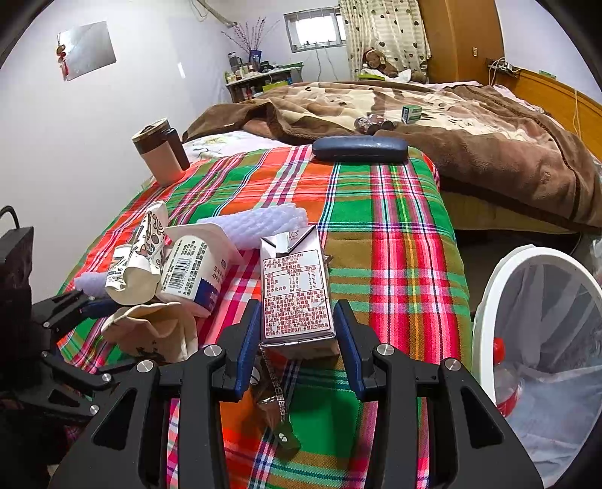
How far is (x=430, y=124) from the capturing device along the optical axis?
57.6 cm

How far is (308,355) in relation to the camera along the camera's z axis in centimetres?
11.8

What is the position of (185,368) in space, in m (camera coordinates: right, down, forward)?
(-0.037, 0.040, 0.064)

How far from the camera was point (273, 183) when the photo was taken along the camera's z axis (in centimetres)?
30.8

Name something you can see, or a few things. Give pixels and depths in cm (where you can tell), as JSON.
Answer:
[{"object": "brown blanket", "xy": [470, 124], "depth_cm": 56.6}, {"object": "heart-patterned curtain", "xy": [383, 34]}, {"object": "shiny silver sheet", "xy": [87, 49]}, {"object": "small barred window", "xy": [316, 29]}, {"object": "cluttered shelf", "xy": [260, 81], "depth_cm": 194.3}]

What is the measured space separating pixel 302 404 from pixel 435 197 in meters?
0.246

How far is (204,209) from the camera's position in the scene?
11.53 inches

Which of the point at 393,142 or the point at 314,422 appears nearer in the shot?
the point at 314,422

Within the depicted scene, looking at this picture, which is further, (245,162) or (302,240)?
(245,162)

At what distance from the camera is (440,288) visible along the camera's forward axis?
0.482ft

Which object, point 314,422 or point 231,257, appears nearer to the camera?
point 314,422

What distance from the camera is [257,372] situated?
11.8 cm

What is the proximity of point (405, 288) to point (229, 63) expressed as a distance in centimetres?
274.8

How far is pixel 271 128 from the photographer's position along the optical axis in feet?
2.281

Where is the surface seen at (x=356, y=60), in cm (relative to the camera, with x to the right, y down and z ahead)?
(62.7, -193.9, 172.5)

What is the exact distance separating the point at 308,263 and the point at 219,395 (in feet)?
0.261

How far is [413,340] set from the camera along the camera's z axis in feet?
0.419

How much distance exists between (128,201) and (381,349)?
4.864 ft
